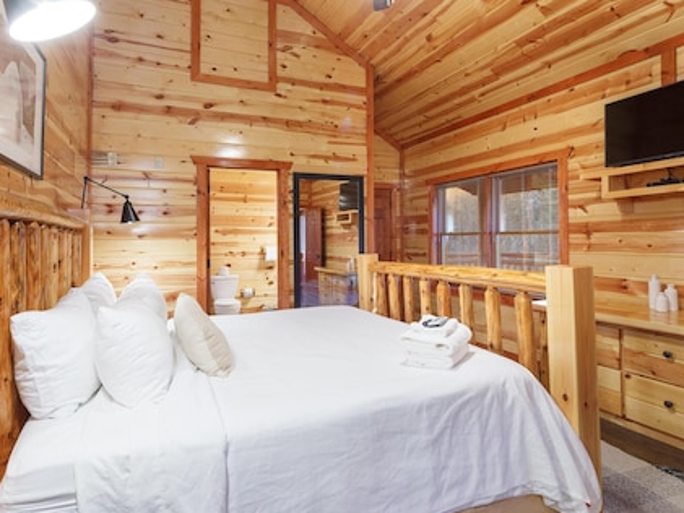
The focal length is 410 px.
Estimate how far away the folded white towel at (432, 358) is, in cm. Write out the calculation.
Opposite edges: (404, 356), (470, 354)
Real size ~ 27.8 cm
Apparent size = sqrt((470 - 404)**2 + (356 - 354)**2) = 66 px
Distance = focal length * real size / apparent size = 410 * 27.8 / 66 = 172.7 cm
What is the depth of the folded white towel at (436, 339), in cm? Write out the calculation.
Opposite edges: (401, 341), (471, 336)
Real size ~ 29.9 cm
Apparent size = sqrt((471 - 401)**2 + (341 - 336)**2) = 70 px
Distance = focal length * real size / apparent size = 410 * 29.9 / 70 = 175.1 cm
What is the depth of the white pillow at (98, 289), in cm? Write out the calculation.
Opposite edges: (93, 273), (111, 306)
Real size ~ 20.5 cm
Apparent size = sqrt((111 - 93)**2 + (306 - 273)**2) = 38 px
Distance = focal length * real size / apparent size = 410 * 20.5 / 38 = 221.2 cm
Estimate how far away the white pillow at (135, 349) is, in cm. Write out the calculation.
Opposite edges: (135, 304), (135, 406)
Real size ~ 35.5 cm
Apparent size = 406 - 304 = 102 px
Distance = focal length * real size / apparent size = 410 * 35.5 / 102 = 142.7 cm
